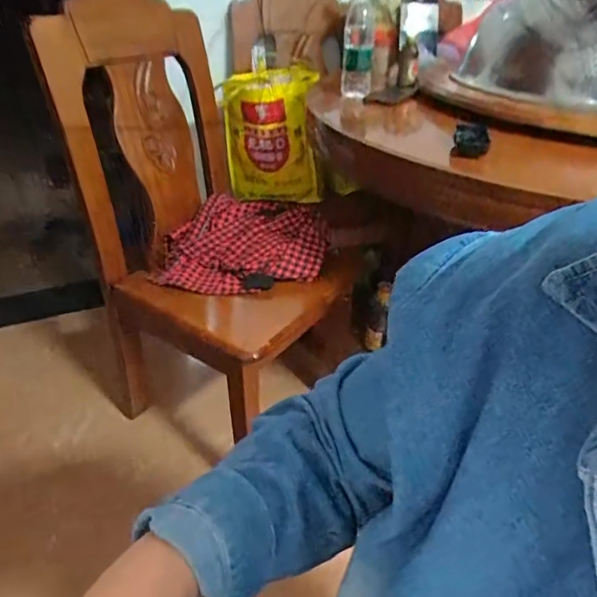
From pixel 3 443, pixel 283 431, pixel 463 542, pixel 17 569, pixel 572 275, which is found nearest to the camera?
pixel 572 275

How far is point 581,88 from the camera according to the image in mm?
1040

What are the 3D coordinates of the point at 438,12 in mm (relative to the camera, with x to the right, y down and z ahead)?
(400, -818, 1443)

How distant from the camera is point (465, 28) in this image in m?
1.557

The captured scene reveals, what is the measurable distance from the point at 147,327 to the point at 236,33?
2.684ft

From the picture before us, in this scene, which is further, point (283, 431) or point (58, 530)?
point (58, 530)

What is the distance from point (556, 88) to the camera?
1057 mm

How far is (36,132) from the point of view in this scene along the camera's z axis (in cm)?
78.7

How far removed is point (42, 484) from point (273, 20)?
1294 mm

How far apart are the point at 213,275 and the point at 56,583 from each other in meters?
0.731

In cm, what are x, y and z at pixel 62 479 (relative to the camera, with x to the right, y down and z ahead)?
(-55.3, 42.4, 117.9)

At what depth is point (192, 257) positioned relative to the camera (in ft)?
3.701

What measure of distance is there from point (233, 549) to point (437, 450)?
13.7 centimetres

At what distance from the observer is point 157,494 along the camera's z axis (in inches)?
50.29

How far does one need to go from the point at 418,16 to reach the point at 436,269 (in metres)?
1.359

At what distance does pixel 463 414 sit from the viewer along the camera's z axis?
0.233 meters

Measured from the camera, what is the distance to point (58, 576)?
107.7 cm

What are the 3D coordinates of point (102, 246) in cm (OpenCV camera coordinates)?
(-42.5, -11.3, 109.2)

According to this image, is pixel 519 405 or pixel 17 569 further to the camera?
pixel 17 569

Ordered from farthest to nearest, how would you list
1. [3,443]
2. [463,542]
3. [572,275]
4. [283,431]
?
[3,443] > [283,431] > [463,542] > [572,275]

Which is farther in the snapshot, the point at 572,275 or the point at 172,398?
the point at 172,398

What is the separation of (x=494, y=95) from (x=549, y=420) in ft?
3.417

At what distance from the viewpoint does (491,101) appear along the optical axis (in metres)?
1.074
